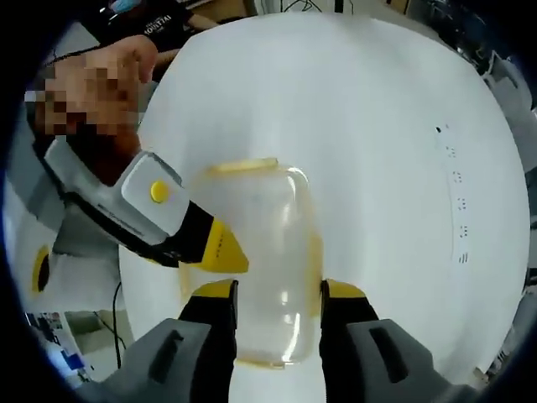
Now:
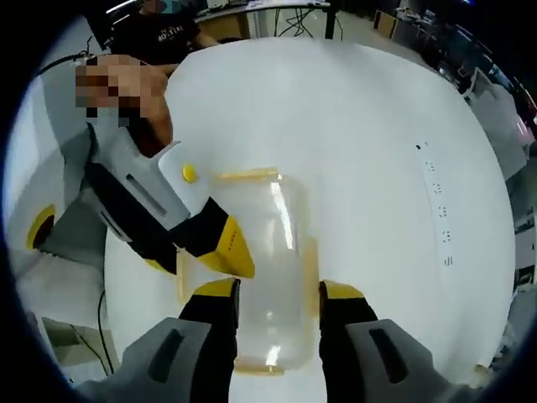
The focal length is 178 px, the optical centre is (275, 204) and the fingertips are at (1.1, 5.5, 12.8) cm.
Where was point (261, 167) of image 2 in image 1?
[260, 157]
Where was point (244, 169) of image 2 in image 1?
[243, 158]
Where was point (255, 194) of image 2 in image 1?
[255, 185]
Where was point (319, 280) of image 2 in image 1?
[321, 279]
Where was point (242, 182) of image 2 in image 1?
[240, 173]
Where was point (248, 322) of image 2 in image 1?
[253, 313]
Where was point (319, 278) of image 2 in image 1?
[322, 275]
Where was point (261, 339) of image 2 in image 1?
[264, 331]
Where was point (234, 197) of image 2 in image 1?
[233, 189]
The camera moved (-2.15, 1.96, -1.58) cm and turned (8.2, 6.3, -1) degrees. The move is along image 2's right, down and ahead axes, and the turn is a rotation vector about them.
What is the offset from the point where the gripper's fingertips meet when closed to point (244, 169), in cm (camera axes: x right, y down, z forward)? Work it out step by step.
Same point in image 1: (243, 158)
Lens distortion: small
Corrected for the turn = (243, 158) rotated by (-8.2, -6.3, 1) degrees = (224, 183)
Parallax in x = 224 - 244 = -20 px
Pixels from centre = 224 - 275 = -51 px
Depth = (focal length · move right - pixels from centre · move ahead) / parallax = (178 · (-2.15) - (-51) · (-1.58)) / (-20) = (-382.7 - 80.58) / (-20) = -463.28 / (-20) = 23.2 cm
Right of the camera ≈ -4.1 cm
Down from the camera ≈ -4.7 cm
Offset = (right, down, depth) - fingertips = (-4.1, -4.7, 23.2) - (1.1, 5.5, 12.8) = (-5.2, -10.2, 10.4) cm
Between the fingers? no
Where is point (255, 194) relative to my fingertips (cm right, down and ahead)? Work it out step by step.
Same point in image 1: (255, 185)
Lens distortion: small
Corrected for the turn = (255, 185) rotated by (-8.2, -6.3, 1) degrees = (235, 210)
Parallax in x = 235 - 255 = -20 px
Pixels from centre = 235 - 275 = -40 px
Depth = (focal length · move right - pixels from centre · move ahead) / parallax = (178 · (-2.15) - (-40) · (-1.58)) / (-20) = (-382.7 - 63.2) / (-20) = -445.9 / (-20) = 22.3 cm
Right of the camera = (x - centre x) · depth / focal length = (255 - 275) · 22.3 / 178 = -2.5 cm
Down from the camera = (y - centre y) · depth / focal length = (194 - 204) · 22.3 / 178 = -1.3 cm
Offset = (right, down, depth) - fingertips = (-2.5, -1.3, 22.3) - (1.1, 5.5, 12.8) = (-3.6, -6.8, 9.5) cm
Between the fingers? no
